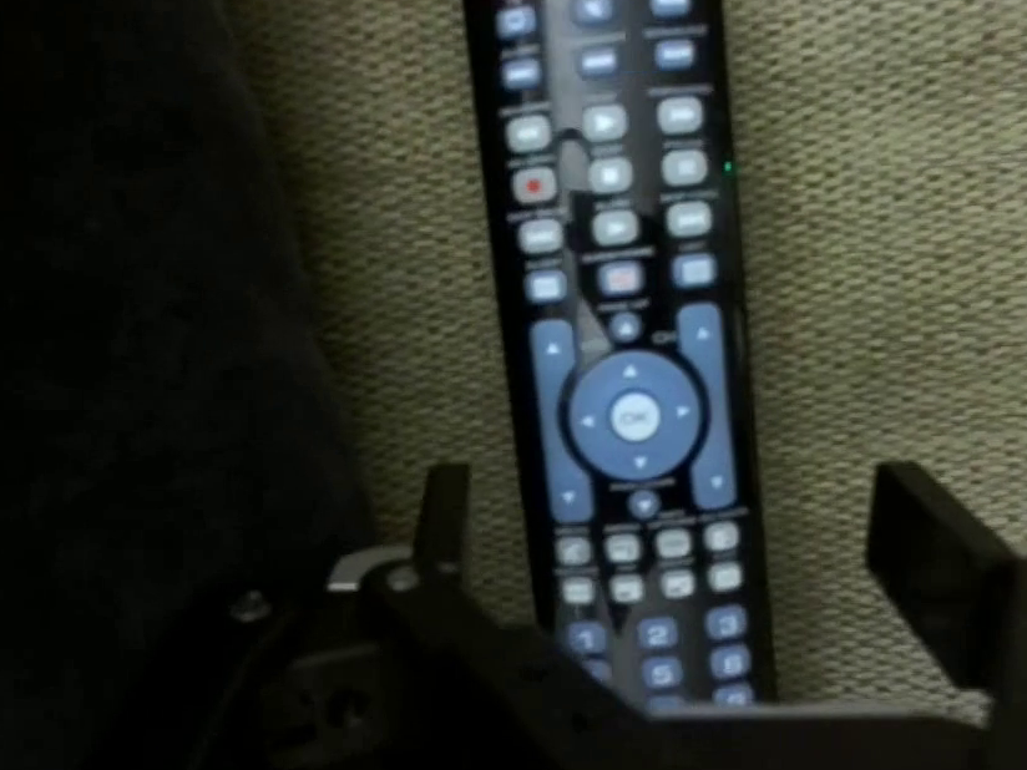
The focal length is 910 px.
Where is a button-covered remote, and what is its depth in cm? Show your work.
Location: (593, 4)
Opposite edges: (503, 325), (741, 307)
Span in pixels = √((741 - 503)² + (325 - 307)²) = 239 px
Real span ≈ 4.5 cm
Distance = focal length · real span / span in pixels = 910 · 4.5 / 239 = 17.1 cm
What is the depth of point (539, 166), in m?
0.169
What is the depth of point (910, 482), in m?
0.153
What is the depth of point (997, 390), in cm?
19.5
